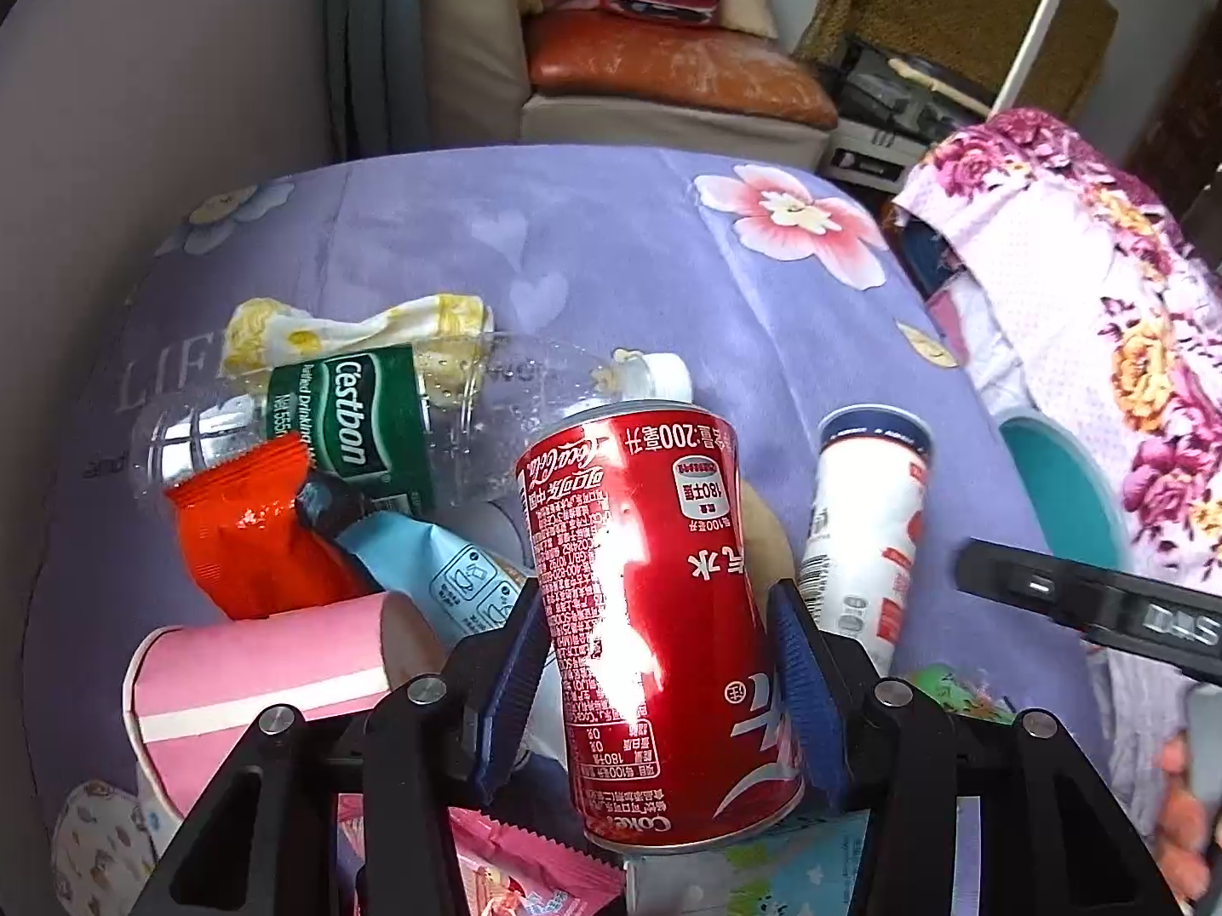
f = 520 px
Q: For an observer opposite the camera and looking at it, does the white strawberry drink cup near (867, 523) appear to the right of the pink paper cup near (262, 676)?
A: No
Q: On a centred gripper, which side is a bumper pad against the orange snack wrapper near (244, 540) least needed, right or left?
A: Right
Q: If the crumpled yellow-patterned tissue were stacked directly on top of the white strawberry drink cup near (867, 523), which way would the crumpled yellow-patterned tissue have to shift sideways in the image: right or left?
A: Right
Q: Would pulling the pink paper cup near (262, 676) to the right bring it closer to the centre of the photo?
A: Yes
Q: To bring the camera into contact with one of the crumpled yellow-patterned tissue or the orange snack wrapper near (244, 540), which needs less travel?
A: The orange snack wrapper
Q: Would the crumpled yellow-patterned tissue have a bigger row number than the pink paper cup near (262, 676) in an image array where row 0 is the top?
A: No
